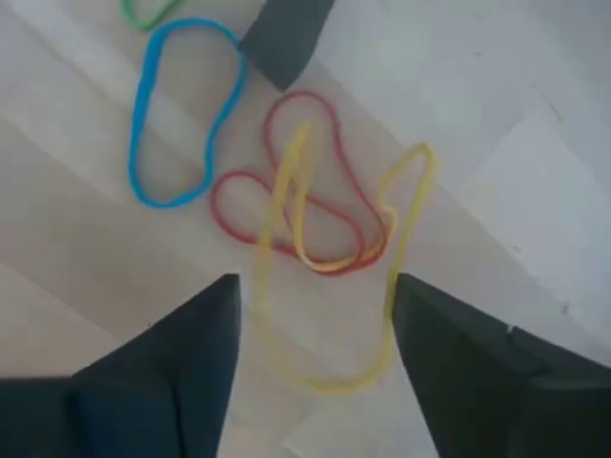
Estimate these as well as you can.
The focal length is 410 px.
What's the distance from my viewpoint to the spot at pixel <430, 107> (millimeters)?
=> Looks like 164 mm.
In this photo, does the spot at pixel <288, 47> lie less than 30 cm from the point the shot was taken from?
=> yes
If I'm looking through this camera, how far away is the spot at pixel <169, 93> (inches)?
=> 5.8 in from the camera.
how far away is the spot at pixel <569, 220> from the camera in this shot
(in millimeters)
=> I'd say 189 mm.
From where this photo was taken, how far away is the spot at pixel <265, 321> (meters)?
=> Estimated at 0.181 m.
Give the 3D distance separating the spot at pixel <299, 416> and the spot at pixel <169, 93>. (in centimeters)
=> approx 15.6 cm
